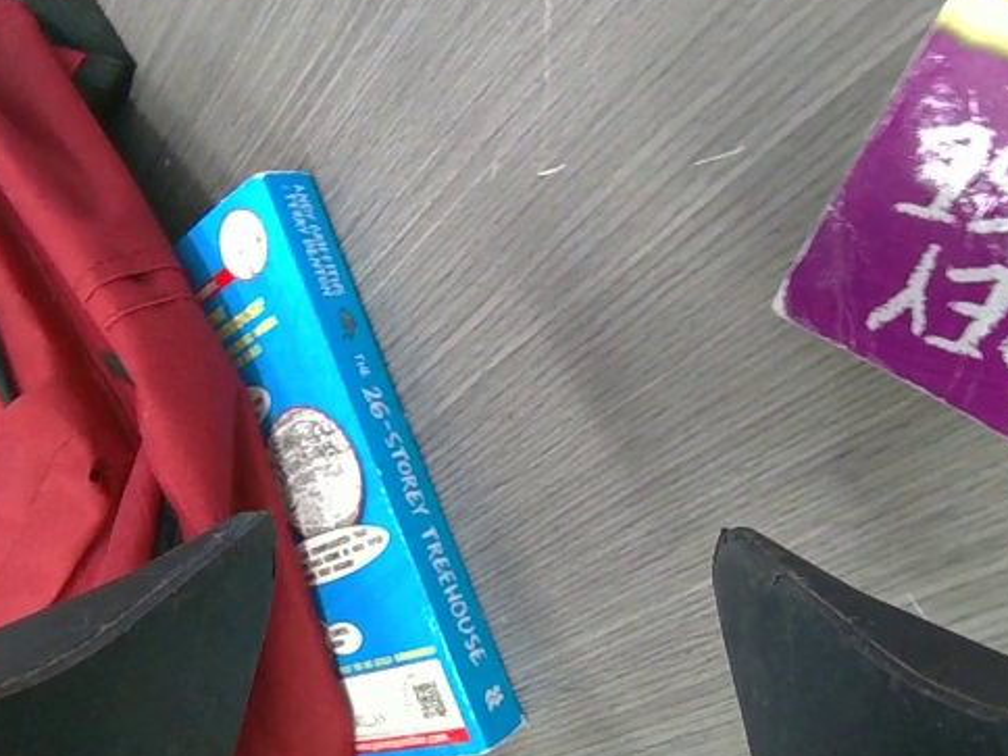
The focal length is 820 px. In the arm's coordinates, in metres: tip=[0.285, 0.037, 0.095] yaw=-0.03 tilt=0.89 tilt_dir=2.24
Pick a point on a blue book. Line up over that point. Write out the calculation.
Blue book: at (348, 500)
Where the gripper would land: (691, 447)
Error right in the picture ~ -0.105 m
Error up in the picture ~ -0.030 m
Picture right, in the arm's axes = (cos(yaw), sin(yaw)) = (cos(-0.03), sin(-0.03)) = (1.000, -0.030)
Picture up, in the arm's axes = (-sin(yaw), cos(yaw)) = (0.030, 1.000)
Move = error right * picture right + error up * picture up = -0.105 * (1.000, -0.030) + (-0.030) * (0.030, 1.000) = (-0.106, -0.027) m
Goal = tip + move = (0.285, 0.037) + (-0.106, -0.027) = (0.179, 0.010) m
Distance to move = sqrt((-0.106)**2 + (-0.027)**2) = 0.109 m
Lined up already (within 0.02 m)? 0.109 >= 0.02, so no
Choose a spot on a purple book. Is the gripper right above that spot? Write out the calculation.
Purple book: at (1004, 248)
Where the gripper would land: (691, 447)
Error right in the picture ~ 0.068 m
Error up in the picture ~ 0.051 m
Picture right, in the arm's axes = (cos(yaw), sin(yaw)) = (cos(-0.03), sin(-0.03)) = (1.000, -0.030)
Picture up, in the arm's axes = (-sin(yaw), cos(yaw)) = (0.030, 1.000)
Move = error right * picture right + error up * picture up = 0.068 * (1.000, -0.030) + 0.051 * (0.030, 1.000) = (0.070, 0.049) m
Goal = tip + move = (0.285, 0.037) + (0.070, 0.049) = (0.355, 0.086) m
Distance to move = sqrt(0.070**2 + 0.049**2) = 0.085 m
Lined up (within 0.02 m)? 0.085 >= 0.02, so no
